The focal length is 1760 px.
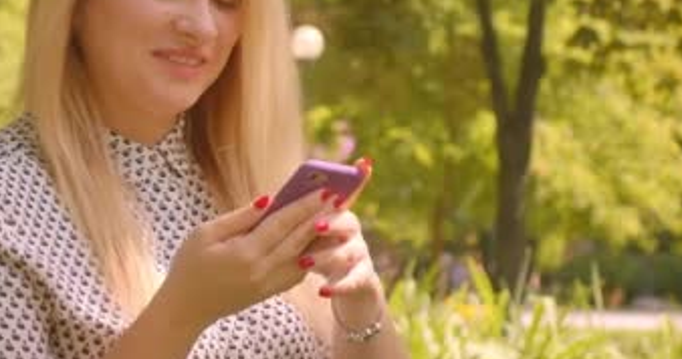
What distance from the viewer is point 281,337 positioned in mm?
2547

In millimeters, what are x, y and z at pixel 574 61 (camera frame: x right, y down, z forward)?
(2250, -1140, 17031)

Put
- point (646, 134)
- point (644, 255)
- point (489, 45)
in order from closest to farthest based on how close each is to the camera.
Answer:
point (489, 45), point (646, 134), point (644, 255)

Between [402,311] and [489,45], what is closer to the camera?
[402,311]

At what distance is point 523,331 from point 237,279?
30.6 feet

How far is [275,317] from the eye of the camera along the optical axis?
2550 millimetres

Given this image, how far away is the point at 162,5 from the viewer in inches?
94.0

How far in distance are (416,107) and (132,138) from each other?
741 inches

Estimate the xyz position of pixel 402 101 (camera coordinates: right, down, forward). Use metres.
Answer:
(0.68, -0.86, 19.47)

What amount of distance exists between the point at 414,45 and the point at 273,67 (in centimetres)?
1151

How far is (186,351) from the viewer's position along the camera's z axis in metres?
2.15

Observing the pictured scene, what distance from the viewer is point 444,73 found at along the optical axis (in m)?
20.1

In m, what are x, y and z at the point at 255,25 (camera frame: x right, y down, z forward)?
(-0.12, -0.22, 2.53)

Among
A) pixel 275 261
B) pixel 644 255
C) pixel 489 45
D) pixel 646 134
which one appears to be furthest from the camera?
pixel 644 255

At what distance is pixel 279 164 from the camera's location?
268cm

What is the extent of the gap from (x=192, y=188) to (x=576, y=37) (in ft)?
34.3

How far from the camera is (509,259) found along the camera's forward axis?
14.5 metres

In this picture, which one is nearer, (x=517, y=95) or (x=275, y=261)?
(x=275, y=261)

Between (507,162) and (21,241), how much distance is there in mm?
12612

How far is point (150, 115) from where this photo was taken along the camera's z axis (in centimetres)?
253

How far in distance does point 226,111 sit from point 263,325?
0.35 m

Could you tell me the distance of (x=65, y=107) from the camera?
2431 mm

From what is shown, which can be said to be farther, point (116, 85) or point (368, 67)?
point (368, 67)
